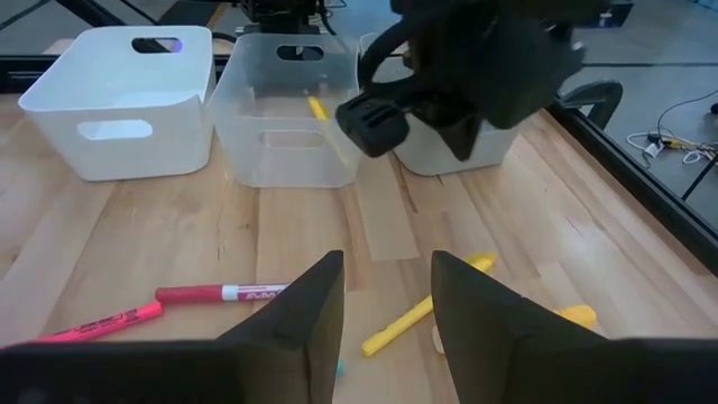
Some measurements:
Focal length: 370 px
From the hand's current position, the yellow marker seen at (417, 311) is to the right.
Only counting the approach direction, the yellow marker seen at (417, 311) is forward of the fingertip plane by 12.3 cm.
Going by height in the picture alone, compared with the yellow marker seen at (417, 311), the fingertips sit higher.
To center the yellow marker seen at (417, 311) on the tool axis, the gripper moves 3.4 cm right and 10.9 cm down.
